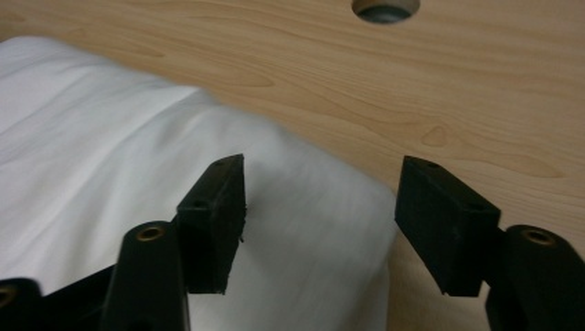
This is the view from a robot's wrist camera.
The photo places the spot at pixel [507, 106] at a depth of 165 mm.
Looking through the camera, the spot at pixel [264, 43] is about 221 mm away.
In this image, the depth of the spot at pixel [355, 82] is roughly 190 mm.
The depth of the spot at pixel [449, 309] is 122 mm.
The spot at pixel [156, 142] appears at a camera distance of 173 mm.
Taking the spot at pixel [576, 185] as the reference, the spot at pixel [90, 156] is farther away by 38 mm.
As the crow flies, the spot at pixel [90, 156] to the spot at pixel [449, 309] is 202 mm.
